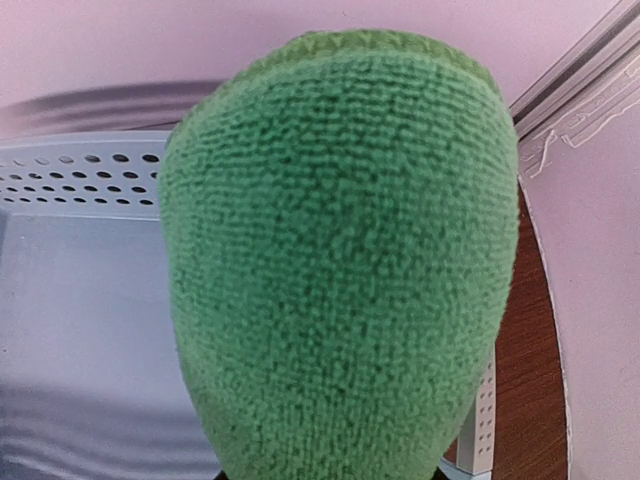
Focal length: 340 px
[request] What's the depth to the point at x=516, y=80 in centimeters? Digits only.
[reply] 24.2
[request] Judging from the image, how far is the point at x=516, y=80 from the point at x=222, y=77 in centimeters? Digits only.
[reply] 24.1
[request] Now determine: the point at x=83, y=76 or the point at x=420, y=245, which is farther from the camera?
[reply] point at x=83, y=76
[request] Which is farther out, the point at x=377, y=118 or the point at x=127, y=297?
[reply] point at x=127, y=297
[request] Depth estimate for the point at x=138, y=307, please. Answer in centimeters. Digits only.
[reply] 17.5
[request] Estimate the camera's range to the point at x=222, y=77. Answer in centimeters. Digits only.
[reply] 19.5
